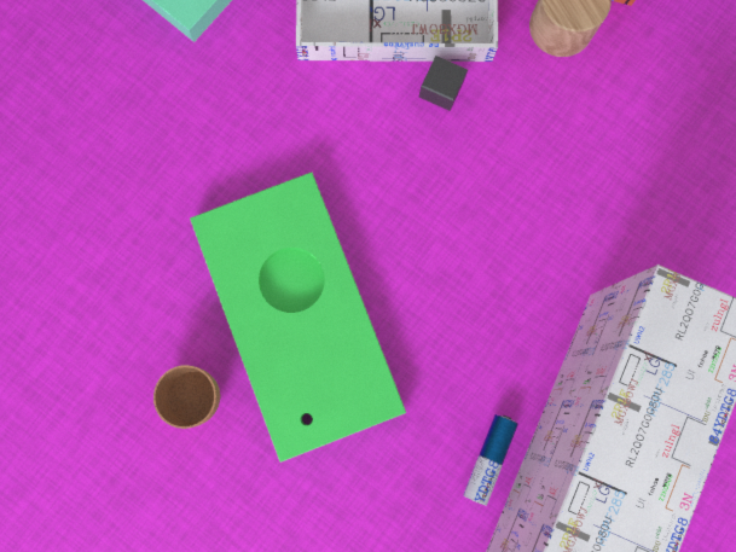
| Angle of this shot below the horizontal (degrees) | 82 |
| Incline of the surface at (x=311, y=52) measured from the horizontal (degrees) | 90 |
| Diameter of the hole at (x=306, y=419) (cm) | 0.7 |
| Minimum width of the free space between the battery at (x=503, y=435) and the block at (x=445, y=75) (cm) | 18.4 |
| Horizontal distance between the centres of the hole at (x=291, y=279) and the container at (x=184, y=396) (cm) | 8.8 |
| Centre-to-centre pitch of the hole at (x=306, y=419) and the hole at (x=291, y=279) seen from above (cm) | 8.0 |
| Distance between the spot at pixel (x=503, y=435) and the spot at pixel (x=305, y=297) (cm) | 13.8 |
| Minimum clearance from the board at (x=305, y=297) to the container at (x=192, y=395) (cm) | 1.8 |
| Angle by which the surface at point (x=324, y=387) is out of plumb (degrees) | 90 |
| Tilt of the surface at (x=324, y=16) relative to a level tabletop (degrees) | 0 |
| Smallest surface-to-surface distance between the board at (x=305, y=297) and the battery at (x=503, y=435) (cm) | 4.8 |
